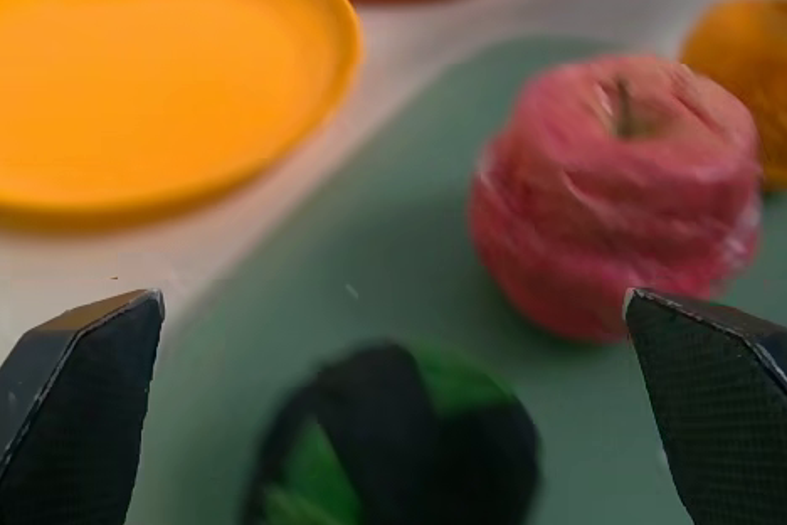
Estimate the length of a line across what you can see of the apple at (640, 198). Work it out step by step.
Physical size ~ 6.9 cm
Edge pixels: (471, 198), (759, 198)
Apparent size = 759 - 471 = 288 px
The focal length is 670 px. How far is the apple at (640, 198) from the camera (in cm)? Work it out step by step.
Distance = focal length * physical size / apparent size = 670 * 6.9 / 288 = 16.1 cm
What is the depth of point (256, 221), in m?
0.230
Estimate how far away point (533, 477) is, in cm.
12.6
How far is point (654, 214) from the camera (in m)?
0.153
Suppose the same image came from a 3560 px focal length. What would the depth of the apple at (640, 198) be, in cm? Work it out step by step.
Distance = focal length * physical size / apparent size = 3560 * 6.9 / 288 = 85.3 cm
